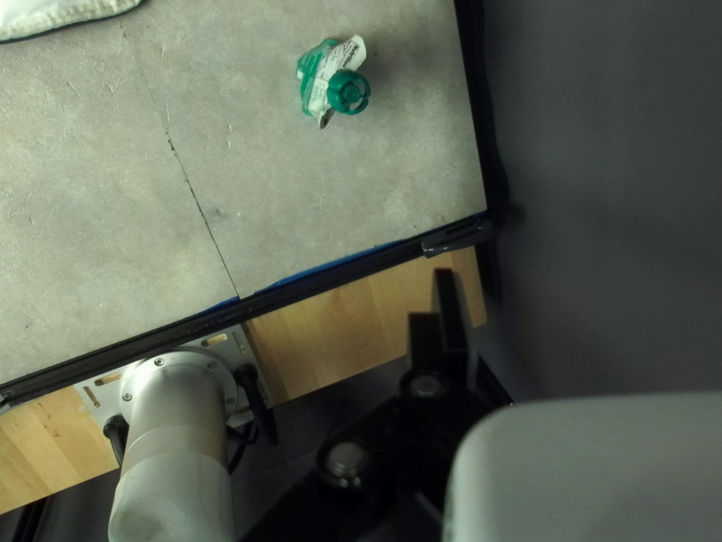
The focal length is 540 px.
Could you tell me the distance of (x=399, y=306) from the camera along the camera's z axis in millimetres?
660

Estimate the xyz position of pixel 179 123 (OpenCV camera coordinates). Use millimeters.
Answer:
(-171, -139, 513)

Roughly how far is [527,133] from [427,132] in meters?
0.106

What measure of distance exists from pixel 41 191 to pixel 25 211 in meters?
0.024

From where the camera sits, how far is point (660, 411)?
0.255 ft

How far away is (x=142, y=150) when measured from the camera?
516 millimetres

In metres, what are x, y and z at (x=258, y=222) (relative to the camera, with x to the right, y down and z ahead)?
(-0.108, -0.052, 0.571)

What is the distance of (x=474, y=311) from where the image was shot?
27.36 inches

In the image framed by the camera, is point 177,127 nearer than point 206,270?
Yes

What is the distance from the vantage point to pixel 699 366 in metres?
0.403

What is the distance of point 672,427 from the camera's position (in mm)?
75

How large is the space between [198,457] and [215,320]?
0.546ft

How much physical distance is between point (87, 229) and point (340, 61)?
0.301 m

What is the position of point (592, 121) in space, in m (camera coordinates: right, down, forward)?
(0.189, -0.123, 0.432)

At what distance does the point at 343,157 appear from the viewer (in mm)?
566

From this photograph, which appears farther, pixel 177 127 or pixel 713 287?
pixel 177 127

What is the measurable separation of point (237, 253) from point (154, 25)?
0.746 ft

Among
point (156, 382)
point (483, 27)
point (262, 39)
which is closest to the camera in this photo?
point (262, 39)

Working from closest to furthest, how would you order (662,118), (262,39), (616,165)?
(662,118) < (616,165) < (262,39)

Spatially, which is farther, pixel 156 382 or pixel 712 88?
pixel 156 382

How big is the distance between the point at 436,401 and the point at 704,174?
32.9cm

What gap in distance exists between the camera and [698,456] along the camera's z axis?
7.0 cm

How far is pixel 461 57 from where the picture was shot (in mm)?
552
